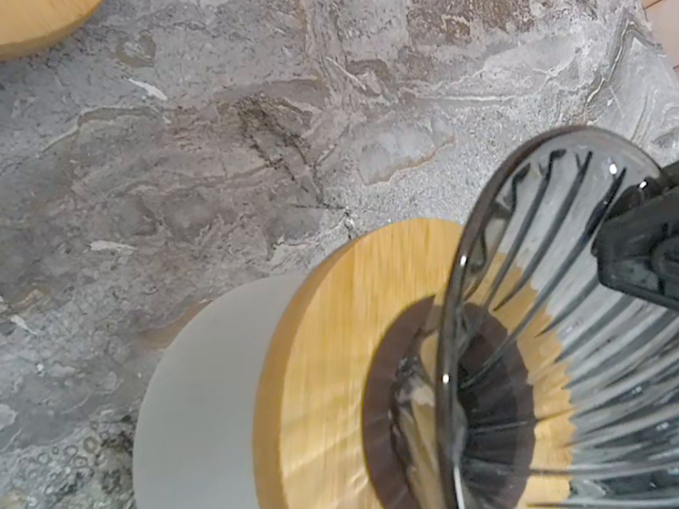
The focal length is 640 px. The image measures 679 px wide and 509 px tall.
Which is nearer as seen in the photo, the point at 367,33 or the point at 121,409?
the point at 121,409

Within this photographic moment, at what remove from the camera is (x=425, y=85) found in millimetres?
325

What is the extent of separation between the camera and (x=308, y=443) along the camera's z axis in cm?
13.8

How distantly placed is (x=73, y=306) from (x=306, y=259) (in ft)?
0.27

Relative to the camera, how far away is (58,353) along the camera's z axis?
0.22 m

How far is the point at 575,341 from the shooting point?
15.9 cm

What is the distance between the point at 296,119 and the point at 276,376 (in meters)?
0.15

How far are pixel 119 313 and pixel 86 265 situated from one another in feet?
0.06

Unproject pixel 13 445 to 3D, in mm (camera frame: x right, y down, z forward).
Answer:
(-85, 48, 207)

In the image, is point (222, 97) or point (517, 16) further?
point (517, 16)

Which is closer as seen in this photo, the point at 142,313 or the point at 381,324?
the point at 381,324

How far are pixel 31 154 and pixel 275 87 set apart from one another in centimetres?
9.1

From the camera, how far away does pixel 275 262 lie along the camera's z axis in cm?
25.9

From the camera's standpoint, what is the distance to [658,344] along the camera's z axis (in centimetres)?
16.0

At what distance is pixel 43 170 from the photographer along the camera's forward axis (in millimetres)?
223

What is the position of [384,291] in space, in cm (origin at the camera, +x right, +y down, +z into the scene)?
(1.2, 0.8, 15.9)

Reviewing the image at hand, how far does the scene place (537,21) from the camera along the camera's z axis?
0.40 m
